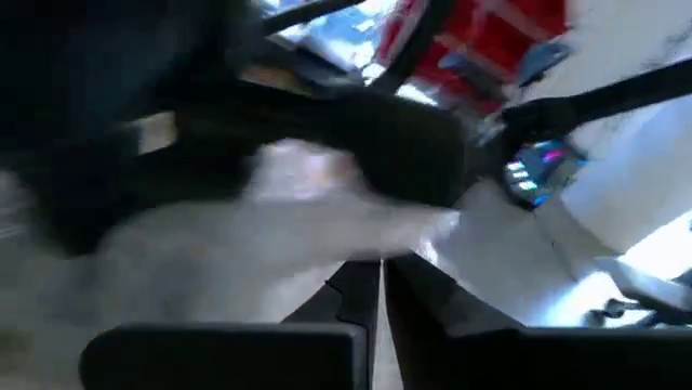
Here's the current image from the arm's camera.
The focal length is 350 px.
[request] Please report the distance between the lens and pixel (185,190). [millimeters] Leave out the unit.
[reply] 100
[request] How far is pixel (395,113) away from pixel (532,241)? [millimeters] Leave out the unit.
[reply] 2510
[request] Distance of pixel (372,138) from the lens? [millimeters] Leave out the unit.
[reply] 91
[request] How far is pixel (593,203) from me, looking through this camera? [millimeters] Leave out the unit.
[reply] 2981
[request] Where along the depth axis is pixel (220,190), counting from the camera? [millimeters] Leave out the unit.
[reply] 100
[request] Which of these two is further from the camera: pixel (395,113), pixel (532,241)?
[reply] pixel (532,241)
